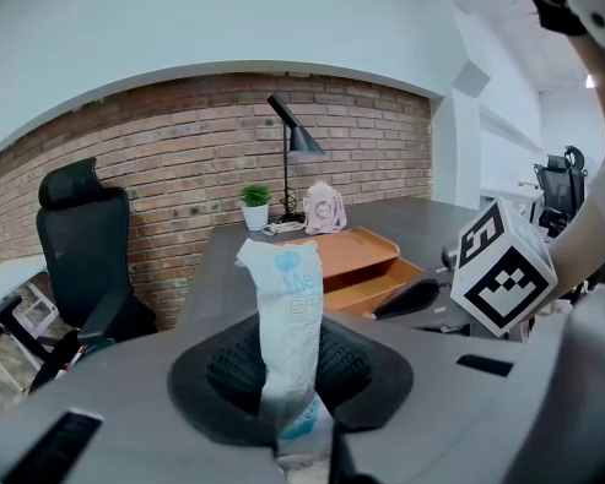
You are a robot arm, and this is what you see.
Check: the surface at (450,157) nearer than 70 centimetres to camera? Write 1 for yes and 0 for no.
0

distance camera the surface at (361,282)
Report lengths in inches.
14.2 inches.

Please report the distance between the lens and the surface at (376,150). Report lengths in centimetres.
95.2 centimetres.

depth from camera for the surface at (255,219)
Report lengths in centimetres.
70.3 centimetres.

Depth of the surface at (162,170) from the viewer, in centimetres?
65.1 centimetres.

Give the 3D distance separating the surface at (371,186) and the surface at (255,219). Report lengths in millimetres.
707 millimetres.

